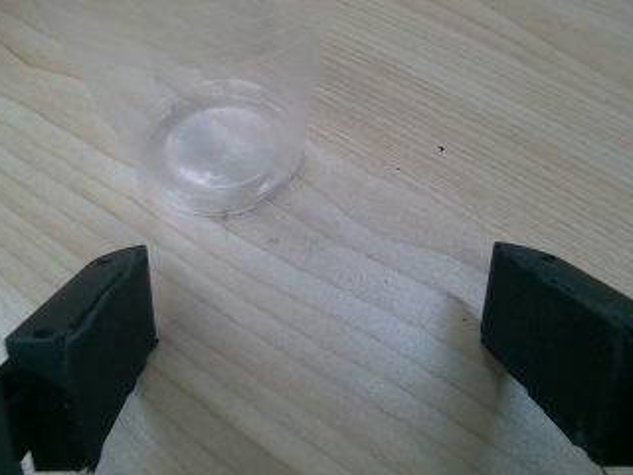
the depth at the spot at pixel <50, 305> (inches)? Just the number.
2.5
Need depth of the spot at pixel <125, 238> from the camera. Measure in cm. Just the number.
11.0
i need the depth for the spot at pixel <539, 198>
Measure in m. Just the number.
0.126
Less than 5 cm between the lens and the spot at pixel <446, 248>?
nope
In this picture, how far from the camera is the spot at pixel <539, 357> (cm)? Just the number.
7.5
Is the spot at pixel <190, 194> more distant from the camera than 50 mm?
yep
